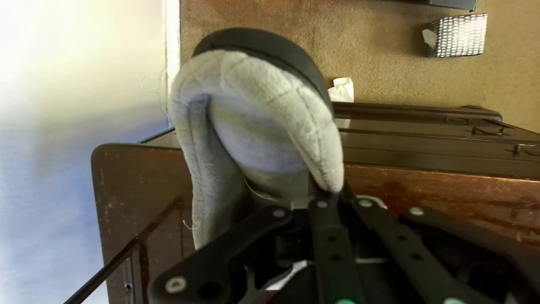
**Question:** Any floor in view? Answer yes or no.
**Answer:** yes

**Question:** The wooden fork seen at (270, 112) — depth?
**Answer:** I can't see the wooden fork here.

**Question:** Along the viewing direction, how far away is pixel (404, 139)?
**Answer:** It's roughly 65.3 cm from the lens.

**Question:** Is pixel (484, 147) out past 140 cm from the camera? Answer yes or no.
**Answer:** no

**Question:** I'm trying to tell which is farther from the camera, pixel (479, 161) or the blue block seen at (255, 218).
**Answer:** I can't spot any blue block.

